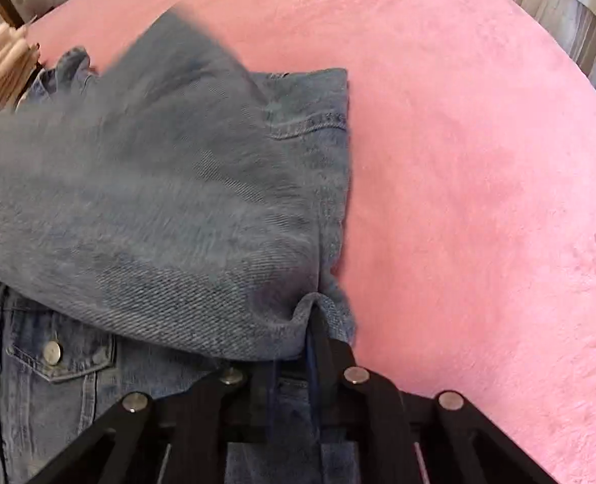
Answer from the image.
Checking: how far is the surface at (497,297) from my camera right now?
~12.2 cm.
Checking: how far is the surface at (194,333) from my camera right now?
~9.4 cm.
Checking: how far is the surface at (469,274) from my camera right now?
~12.9 cm.
